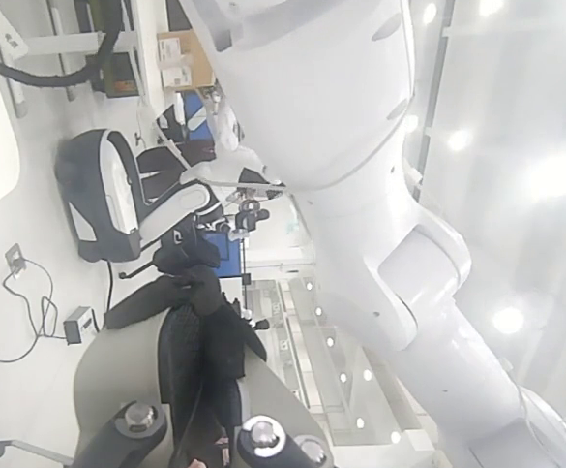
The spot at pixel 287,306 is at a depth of 685 cm.
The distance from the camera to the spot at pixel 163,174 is 295 cm.
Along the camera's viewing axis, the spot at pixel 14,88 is 185 cm out.
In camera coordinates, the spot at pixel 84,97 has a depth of 274 cm.
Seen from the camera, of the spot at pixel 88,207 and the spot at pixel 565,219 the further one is the spot at pixel 565,219.
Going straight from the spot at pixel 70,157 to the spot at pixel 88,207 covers 26 cm.
